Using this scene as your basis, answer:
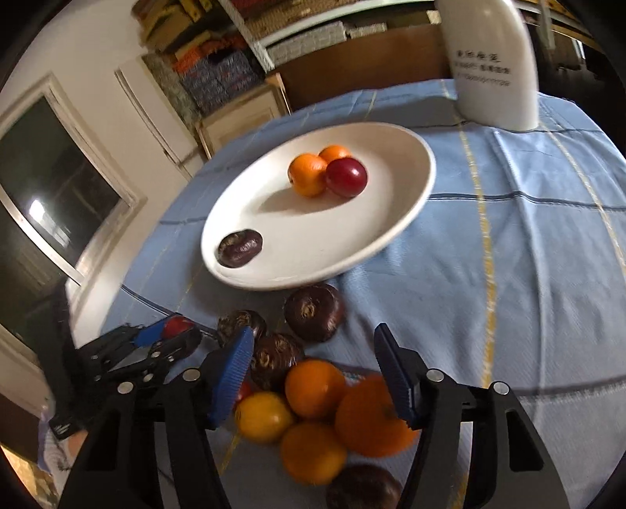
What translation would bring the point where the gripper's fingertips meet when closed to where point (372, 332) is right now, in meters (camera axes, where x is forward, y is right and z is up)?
(0.023, 0.037, -0.007)

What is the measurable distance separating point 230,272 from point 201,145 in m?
1.53

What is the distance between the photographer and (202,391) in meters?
0.07

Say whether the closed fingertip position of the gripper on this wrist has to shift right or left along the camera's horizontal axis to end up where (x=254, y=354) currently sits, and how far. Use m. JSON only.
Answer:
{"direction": "left", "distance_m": 0.042}

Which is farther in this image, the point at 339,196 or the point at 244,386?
the point at 339,196

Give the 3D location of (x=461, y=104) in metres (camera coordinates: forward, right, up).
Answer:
(0.248, 0.218, 0.242)

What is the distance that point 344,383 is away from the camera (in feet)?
0.40

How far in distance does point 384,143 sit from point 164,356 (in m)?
0.31

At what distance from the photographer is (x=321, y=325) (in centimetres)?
15.1

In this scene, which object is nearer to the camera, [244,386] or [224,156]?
[244,386]

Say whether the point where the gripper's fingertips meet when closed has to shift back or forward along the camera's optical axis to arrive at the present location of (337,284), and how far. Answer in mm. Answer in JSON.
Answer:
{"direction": "forward", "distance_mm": 54}

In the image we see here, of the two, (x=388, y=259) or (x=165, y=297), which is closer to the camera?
(x=388, y=259)

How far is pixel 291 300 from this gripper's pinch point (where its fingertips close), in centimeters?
4.6

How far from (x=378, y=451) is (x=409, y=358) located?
5.2cm

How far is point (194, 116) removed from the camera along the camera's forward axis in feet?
3.97

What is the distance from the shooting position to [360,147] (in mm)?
274

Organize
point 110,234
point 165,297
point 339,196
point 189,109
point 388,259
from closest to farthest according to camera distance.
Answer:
point 388,259 → point 339,196 → point 165,297 → point 110,234 → point 189,109

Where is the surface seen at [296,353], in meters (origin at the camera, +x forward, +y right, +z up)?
(0.150, -0.012, -0.056)

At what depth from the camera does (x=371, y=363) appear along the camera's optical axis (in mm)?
141

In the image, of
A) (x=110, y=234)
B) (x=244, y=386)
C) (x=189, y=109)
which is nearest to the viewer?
(x=244, y=386)

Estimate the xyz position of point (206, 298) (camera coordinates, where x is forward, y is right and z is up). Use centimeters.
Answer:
(24.7, -12.1, -3.6)

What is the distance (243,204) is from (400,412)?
29.5 centimetres

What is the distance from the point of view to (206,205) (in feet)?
1.32

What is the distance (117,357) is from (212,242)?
0.534 ft

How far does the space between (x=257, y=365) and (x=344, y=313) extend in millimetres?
68

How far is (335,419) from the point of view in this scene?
0.10 metres

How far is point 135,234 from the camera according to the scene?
1.03m
